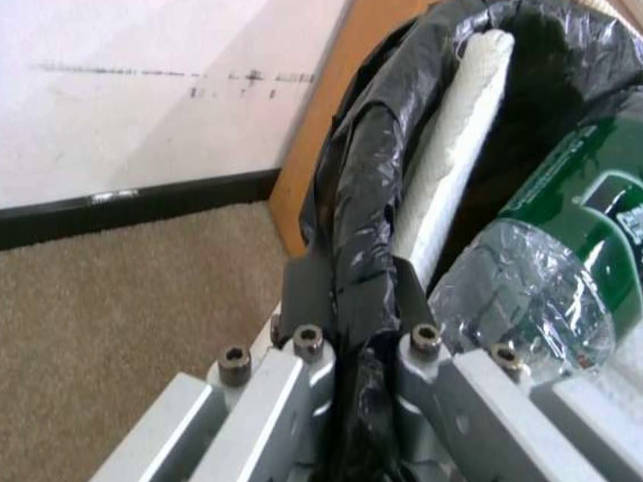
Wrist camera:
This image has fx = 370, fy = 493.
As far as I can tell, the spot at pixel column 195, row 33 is 39.0 cm from the camera.
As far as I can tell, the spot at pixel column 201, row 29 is 39.0 cm from the camera.
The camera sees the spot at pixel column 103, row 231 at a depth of 49.3 cm.
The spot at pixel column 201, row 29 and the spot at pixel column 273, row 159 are 24.1 cm apart.
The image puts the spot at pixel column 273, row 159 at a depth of 61.7 cm.
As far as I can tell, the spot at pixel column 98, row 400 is 41.0 cm from the camera.
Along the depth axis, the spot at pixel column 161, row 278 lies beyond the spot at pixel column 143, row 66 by 12.9 cm.
